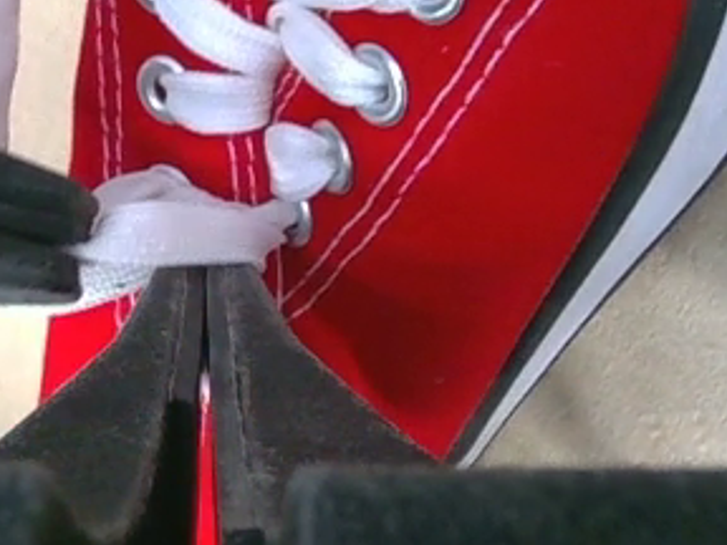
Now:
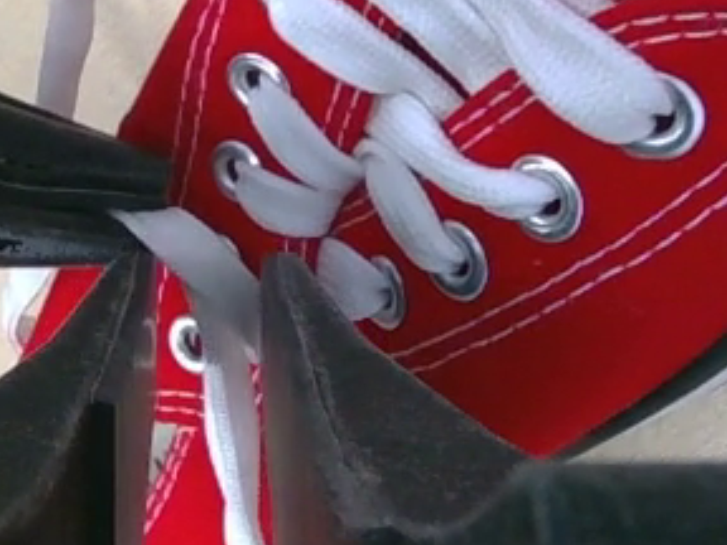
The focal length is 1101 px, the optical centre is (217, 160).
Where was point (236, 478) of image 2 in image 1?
hidden
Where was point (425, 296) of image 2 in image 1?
[361, 136]
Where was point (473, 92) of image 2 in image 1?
out of view
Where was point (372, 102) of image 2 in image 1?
out of view
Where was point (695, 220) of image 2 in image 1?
out of view
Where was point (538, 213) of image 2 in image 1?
out of view
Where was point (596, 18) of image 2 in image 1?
out of view
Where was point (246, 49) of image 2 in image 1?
out of view
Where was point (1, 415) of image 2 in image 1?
on the gripper
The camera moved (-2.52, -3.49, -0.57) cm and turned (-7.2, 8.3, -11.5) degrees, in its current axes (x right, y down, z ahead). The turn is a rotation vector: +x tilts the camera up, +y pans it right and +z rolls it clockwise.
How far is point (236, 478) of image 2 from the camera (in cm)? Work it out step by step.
In image 1: hidden, so can't triangulate
Depth ≈ 16.2 cm
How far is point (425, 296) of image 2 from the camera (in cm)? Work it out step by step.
In image 1: (361, 136)
Lens distortion: small
Without the rotation = (361, 136) rotated by (7.2, -8.3, 11.5) degrees = (218, 11)
Disparity in y = 11 - 296 = -285 px
Pixels from centre = 11 - 160 = -149 px
Depth = (focal length × move down - pixels from centre × move ahead) / disparity = (1101 × (-3.49) - (-149) × (-0.57)) / (-285) = (-3842.49 - 84.93) / (-285) = -3927.42 / (-285) = 13.8 cm
